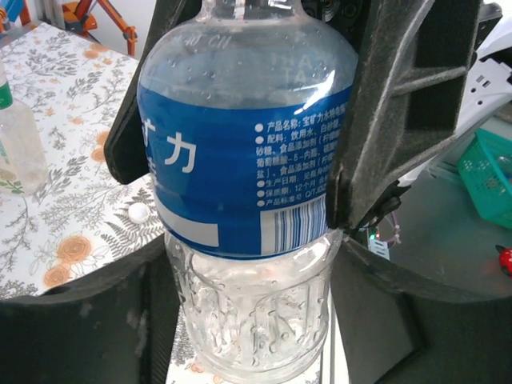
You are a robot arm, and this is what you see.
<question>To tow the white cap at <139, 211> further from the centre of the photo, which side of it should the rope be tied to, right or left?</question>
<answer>left</answer>
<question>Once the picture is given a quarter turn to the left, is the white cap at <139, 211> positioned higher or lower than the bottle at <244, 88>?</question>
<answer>lower</answer>
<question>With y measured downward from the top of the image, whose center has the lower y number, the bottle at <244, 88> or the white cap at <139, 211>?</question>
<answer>the bottle</answer>
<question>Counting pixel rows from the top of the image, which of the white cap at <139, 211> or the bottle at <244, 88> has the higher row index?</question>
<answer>the white cap</answer>
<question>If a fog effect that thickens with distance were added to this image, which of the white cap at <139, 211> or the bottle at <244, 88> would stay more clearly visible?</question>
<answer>the bottle</answer>
